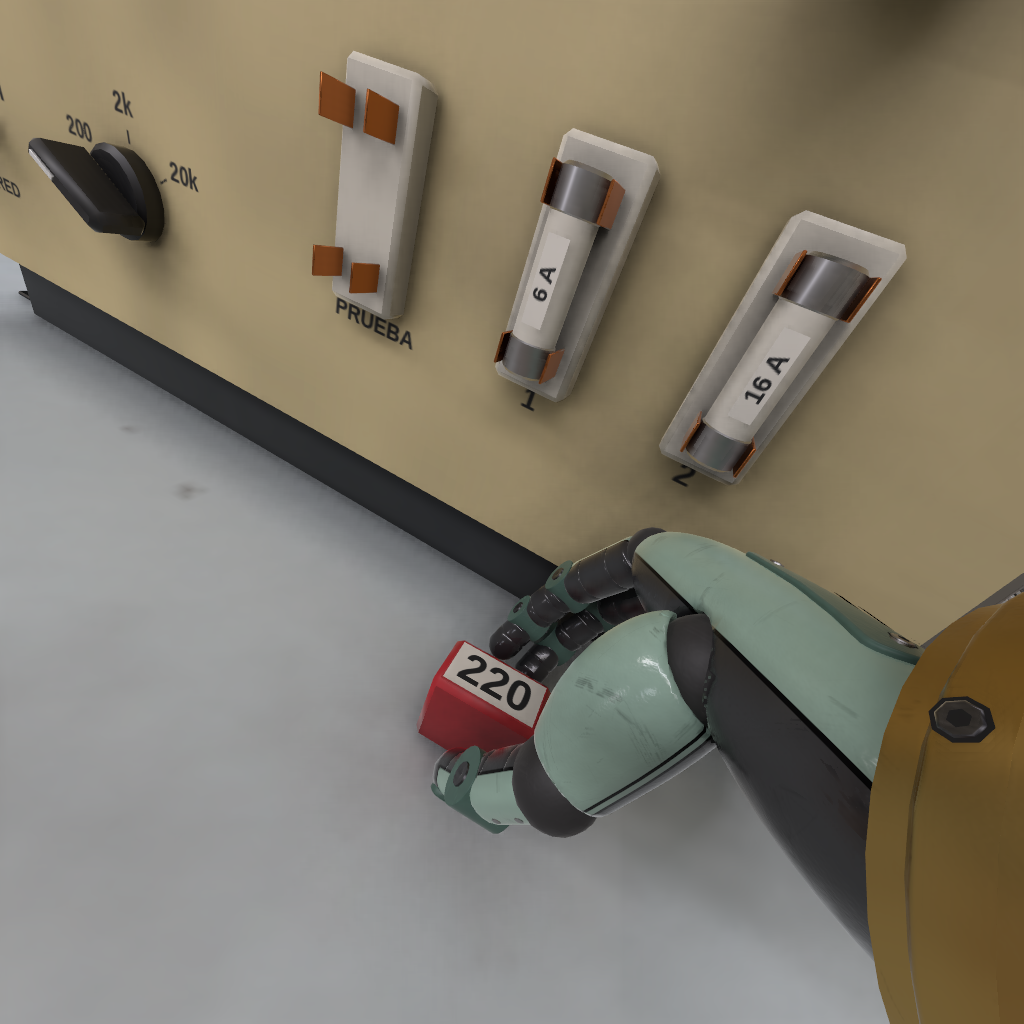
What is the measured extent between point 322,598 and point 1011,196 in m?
0.232

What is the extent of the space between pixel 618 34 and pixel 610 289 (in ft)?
0.184

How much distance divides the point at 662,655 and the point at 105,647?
0.175 m

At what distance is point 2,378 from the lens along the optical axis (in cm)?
22.6

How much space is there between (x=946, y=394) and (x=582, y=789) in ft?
0.428

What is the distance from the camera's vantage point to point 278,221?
0.166 metres

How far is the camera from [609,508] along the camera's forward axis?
0.162 metres

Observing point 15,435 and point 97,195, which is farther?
point 15,435

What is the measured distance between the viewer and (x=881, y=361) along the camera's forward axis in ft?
0.367

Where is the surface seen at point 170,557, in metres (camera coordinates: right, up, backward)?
(-0.139, -0.018, -0.175)

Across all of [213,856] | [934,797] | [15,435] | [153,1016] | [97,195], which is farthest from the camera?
[15,435]

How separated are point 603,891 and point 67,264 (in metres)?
0.375

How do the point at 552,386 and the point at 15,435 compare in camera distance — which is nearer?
the point at 552,386

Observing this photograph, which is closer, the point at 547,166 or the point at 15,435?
the point at 547,166

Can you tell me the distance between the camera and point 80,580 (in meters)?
0.156

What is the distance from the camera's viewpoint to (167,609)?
6.20 inches

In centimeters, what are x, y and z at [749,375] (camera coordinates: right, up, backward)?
(5.8, 3.3, -10.4)

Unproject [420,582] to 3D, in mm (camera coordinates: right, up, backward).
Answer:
(-44, -34, -205)

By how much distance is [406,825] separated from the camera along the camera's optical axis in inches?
5.08

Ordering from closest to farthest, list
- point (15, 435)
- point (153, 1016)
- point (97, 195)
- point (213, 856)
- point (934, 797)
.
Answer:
point (934, 797), point (153, 1016), point (213, 856), point (97, 195), point (15, 435)

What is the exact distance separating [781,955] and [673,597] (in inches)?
5.48

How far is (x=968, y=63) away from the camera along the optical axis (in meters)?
0.087

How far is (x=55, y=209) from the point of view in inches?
8.41
